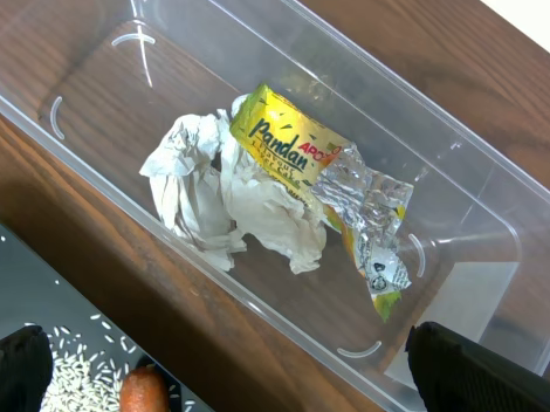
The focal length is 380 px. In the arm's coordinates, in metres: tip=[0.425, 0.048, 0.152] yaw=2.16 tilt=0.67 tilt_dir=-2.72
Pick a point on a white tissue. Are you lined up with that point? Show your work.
White tissue: at (179, 170)
Going straight down, the gripper lands at: (192, 309)
Gap right in the picture ~ -0.012 m
Gap up in the picture ~ 0.080 m
Picture right, in the arm's axes = (cos(yaw), sin(yaw)) = (cos(2.16), sin(2.16)) = (-0.556, 0.831)
Picture up, in the arm's axes = (-sin(yaw), cos(yaw)) = (-0.831, -0.556)
Move = gap right * picture right + gap up * picture up = -0.012 * (-0.556, 0.831) + 0.080 * (-0.831, -0.556) = (-0.060, -0.054) m
New position = tip + move = (0.425, 0.048) + (-0.060, -0.054) = (0.365, -0.006) m
Distance to move = sqrt((-0.060)**2 + (-0.054)**2) = 0.081 m
Lined up (within 0.02 m)? 0.081 >= 0.02, so no
